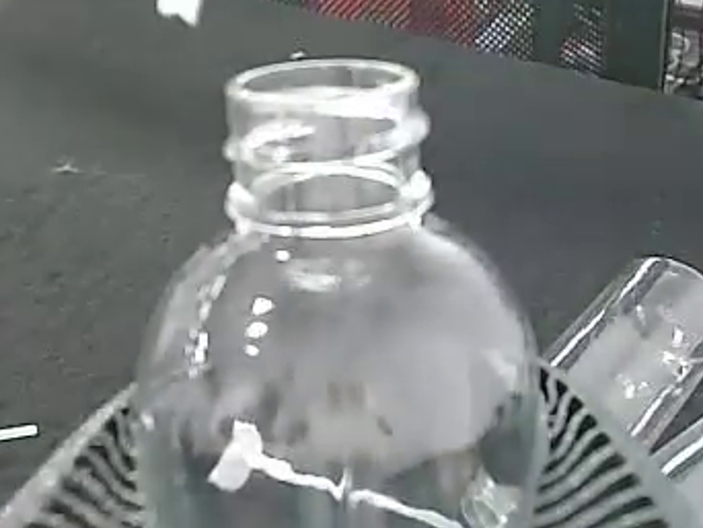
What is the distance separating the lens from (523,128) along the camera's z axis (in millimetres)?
415

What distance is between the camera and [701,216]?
35.5 centimetres

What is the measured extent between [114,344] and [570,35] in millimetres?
316

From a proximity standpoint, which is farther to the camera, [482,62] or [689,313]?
[482,62]

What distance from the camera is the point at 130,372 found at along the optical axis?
31.9cm

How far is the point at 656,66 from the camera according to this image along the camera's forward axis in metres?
0.499

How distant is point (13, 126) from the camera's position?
44.8 centimetres

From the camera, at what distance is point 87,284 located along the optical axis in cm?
35.5

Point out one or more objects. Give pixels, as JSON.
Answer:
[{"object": "clear bottle", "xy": [338, 342]}]

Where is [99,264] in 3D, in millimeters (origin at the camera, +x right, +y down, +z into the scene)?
(-96, 0, 364)

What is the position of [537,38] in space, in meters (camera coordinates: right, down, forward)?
(0.107, -0.130, 0.526)

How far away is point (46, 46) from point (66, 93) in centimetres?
5.9

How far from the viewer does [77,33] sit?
0.519m

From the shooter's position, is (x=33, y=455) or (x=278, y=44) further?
(x=278, y=44)

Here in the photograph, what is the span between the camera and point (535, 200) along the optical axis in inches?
14.65

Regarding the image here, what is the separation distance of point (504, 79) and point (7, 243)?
0.239 m

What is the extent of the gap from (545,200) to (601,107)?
0.078 meters
